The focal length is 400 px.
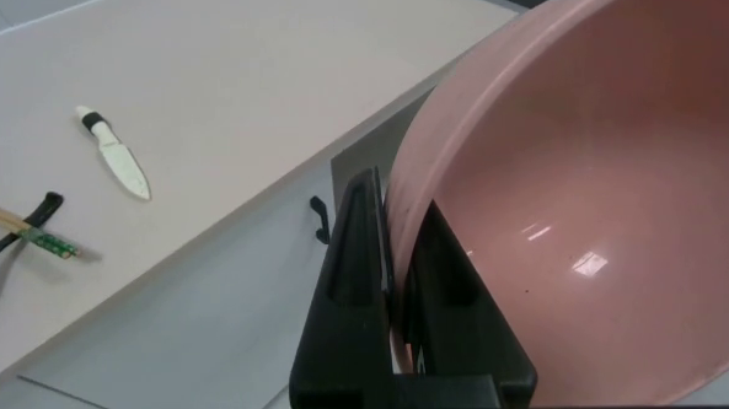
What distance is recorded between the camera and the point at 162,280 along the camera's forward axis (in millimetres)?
418

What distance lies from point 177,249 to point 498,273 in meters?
0.342

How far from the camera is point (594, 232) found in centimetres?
15.8

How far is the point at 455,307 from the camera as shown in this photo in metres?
0.075

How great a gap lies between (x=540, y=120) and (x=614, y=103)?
0.079 ft

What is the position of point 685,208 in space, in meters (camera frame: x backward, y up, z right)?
(-0.145, -0.001, 0.116)

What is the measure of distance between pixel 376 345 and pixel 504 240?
10.3cm

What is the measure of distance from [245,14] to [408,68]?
0.324m

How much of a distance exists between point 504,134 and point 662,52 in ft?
0.157

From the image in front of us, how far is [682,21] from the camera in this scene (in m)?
0.106

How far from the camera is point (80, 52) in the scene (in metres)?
0.610

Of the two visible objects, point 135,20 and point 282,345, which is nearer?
point 135,20

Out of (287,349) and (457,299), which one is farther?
(287,349)

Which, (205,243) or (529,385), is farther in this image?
(205,243)

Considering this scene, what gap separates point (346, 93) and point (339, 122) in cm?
6.6

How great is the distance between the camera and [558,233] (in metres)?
0.158

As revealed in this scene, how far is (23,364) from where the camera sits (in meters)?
0.330

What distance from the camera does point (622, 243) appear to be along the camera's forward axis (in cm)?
15.6

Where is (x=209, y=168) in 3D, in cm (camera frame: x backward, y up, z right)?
(-47.0, 4.2, -18.4)

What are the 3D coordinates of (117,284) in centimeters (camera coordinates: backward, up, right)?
(-37.0, -7.6, -23.4)

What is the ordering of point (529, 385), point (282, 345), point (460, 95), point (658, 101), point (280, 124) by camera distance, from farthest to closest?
point (282, 345) → point (280, 124) → point (658, 101) → point (460, 95) → point (529, 385)

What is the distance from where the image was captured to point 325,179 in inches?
22.58

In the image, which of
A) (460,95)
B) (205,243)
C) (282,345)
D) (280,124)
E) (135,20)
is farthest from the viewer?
(282,345)
